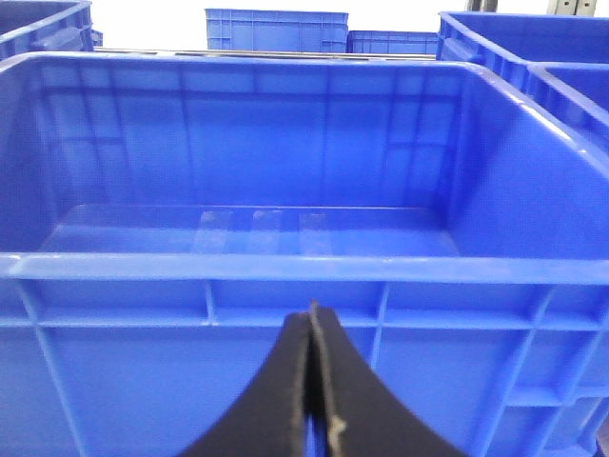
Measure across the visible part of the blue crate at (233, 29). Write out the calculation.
True size ≈ 42.6 cm
Opposite edges: (207, 28), (347, 33)
Size in pixels = √((347 - 207)² + (33 - 28)²) = 140 px
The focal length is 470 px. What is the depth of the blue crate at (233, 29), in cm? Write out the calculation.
Depth = focal length × true size / size in pixels = 470 × 42.6 / 140 = 143.0 cm
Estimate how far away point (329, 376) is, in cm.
8.3
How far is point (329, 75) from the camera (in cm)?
44.4
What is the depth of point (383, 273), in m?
0.176
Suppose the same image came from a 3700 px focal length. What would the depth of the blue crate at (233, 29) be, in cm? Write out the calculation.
Depth = focal length × true size / size in pixels = 3700 × 42.6 / 140 = 1125.9 cm
